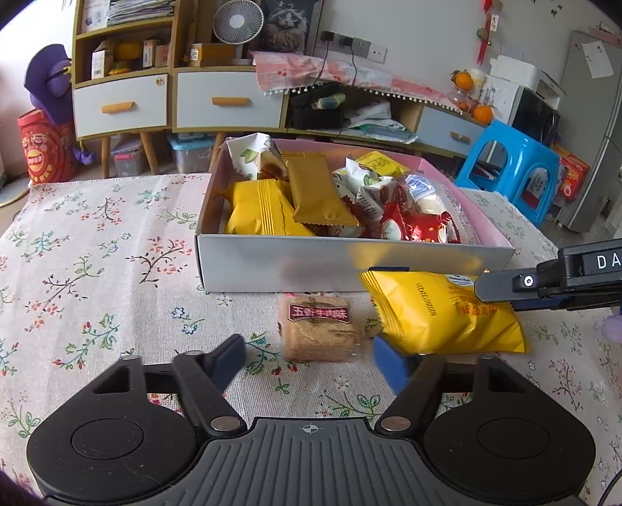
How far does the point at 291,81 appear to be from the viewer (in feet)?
2.600

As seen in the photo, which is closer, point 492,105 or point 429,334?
point 429,334

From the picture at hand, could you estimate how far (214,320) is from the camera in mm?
168

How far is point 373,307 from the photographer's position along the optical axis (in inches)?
7.60

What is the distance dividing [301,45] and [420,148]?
64.4cm

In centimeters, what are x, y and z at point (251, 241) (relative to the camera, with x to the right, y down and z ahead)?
(-3.4, -1.5, 16.0)

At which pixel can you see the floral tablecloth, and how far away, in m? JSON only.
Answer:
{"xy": [97, 253], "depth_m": 0.189}

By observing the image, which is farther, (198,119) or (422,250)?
(198,119)

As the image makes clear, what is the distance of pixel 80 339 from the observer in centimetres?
13.4

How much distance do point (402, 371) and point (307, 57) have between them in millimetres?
1054

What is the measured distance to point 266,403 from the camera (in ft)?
0.442

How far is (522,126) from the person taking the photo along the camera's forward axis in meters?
1.009

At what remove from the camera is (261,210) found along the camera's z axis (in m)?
0.183

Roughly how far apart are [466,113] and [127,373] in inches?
56.34

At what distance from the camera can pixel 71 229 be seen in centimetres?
20.2

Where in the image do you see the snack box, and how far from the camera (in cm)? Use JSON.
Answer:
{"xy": [350, 265], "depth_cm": 18.2}

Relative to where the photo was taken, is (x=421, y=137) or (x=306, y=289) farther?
(x=421, y=137)

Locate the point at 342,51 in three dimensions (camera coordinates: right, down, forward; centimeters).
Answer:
(12.5, -89.2, 94.7)

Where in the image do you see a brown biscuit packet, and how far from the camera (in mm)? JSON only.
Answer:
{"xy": [320, 333], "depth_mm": 150}

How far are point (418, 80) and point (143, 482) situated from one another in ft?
4.925
